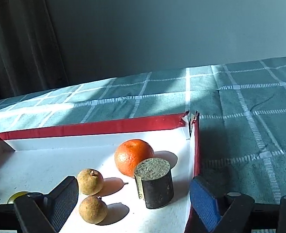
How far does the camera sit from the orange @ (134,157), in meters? Around 0.263 m.
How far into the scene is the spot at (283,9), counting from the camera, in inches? Around 32.8 in.
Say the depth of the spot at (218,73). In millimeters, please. Around 540 mm.
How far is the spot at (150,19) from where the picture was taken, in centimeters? Around 110.1 cm.
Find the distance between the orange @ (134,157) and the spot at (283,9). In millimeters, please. Around 920 mm.
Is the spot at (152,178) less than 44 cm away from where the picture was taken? Yes.
